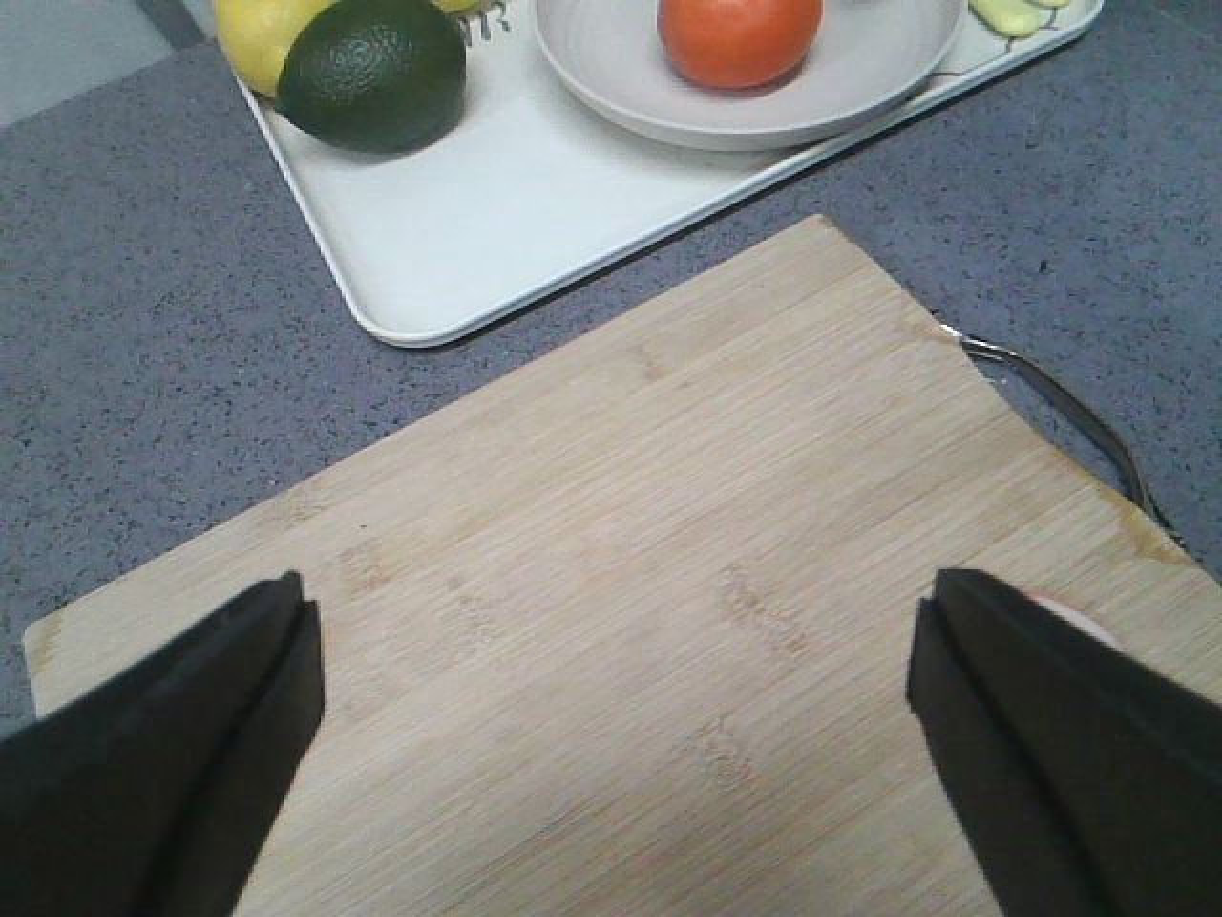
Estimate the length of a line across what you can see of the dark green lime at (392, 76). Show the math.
True size ≈ 8.0 cm
Endpoints: (281, 76), (464, 76)
Size in pixels = 464 - 281 = 183 px
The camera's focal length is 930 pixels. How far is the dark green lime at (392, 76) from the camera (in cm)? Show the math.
Distance from the camera = focal length · true size / size in pixels = 930 · 8.0 / 183 = 40.7 cm
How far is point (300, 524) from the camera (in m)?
0.327
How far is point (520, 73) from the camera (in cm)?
47.7
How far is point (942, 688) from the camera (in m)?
0.107
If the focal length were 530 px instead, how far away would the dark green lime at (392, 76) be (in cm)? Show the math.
Distance from the camera = focal length · true size / size in pixels = 530 · 8.0 / 183 = 23.2 cm
